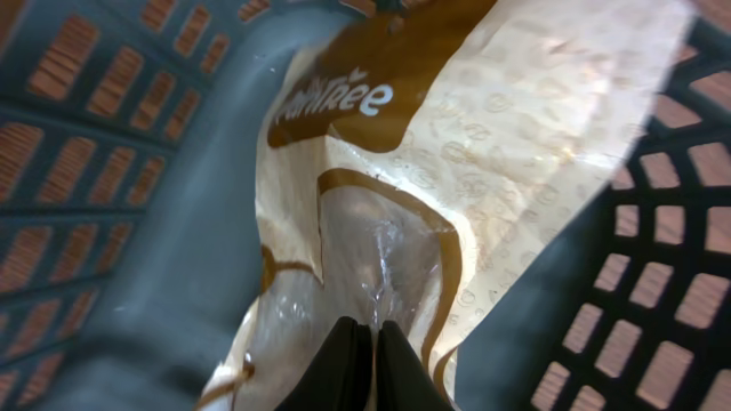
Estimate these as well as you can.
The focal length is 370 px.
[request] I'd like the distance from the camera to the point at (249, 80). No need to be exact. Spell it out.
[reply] Twenty centimetres.
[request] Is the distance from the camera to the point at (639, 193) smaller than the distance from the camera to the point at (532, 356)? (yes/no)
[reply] Yes.
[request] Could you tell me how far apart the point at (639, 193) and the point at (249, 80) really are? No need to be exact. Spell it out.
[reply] Twenty-one centimetres.
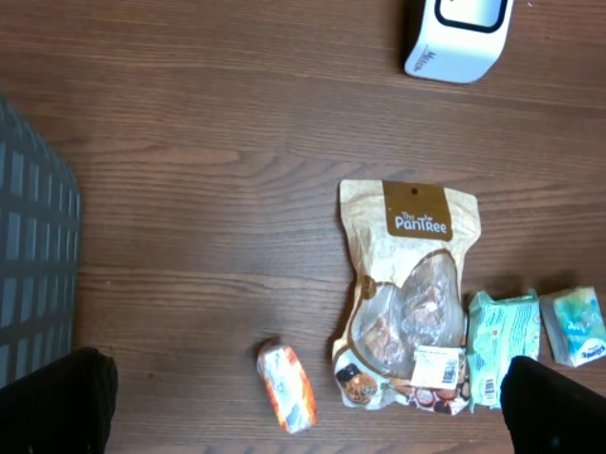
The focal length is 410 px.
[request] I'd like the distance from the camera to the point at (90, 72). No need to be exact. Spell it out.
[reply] Forty-one centimetres.
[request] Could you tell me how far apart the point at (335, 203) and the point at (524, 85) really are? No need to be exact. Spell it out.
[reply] Twenty-seven centimetres.
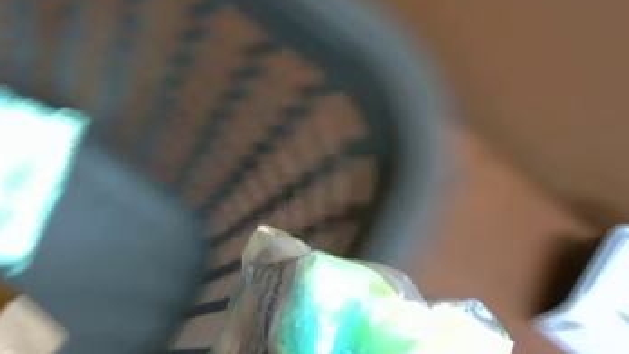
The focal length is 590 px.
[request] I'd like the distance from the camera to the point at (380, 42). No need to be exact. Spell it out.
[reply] Twenty-six centimetres.
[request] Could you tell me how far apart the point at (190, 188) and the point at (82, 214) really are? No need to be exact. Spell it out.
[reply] Eight centimetres.
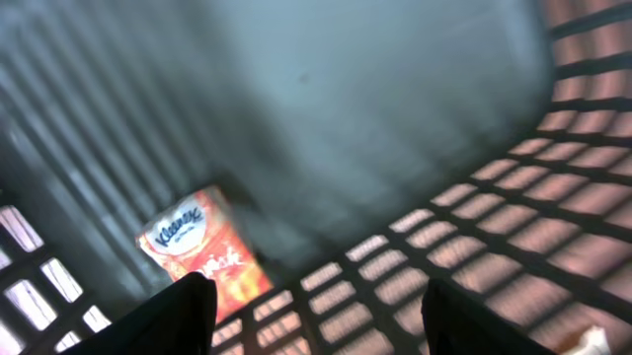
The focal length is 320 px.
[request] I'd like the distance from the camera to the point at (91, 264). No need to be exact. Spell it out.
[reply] Twenty centimetres.
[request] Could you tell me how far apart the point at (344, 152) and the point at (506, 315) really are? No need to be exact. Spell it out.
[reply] Fourteen centimetres.
